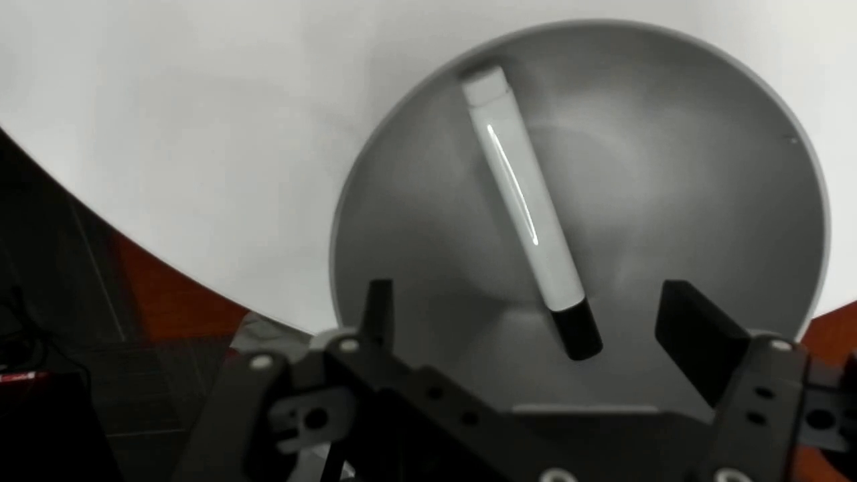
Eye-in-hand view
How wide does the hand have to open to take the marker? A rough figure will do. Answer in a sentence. Edge to edge, the marker spans 15 mm.
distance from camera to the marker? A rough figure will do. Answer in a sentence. From the look of it, the marker is 157 mm from the camera.
